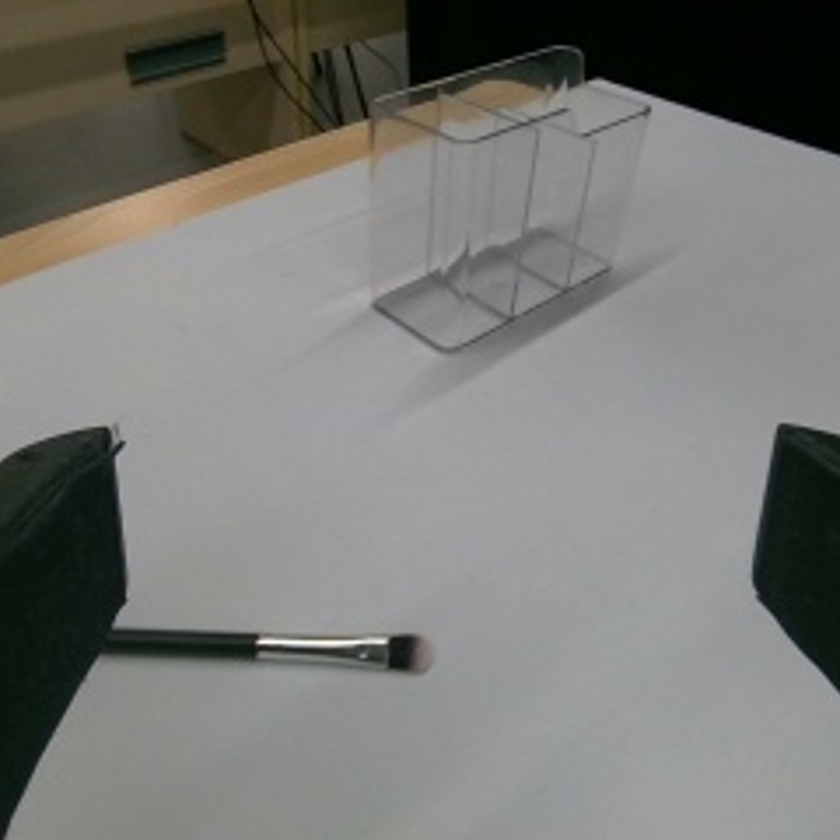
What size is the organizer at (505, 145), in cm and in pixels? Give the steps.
Actual size: about 12.4 cm
Edge pixels: (511, 61), (511, 320)
Size in pixels = 320 - 61 = 259 px
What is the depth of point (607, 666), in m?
0.23
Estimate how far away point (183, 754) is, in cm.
21.5
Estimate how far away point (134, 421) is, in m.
0.32
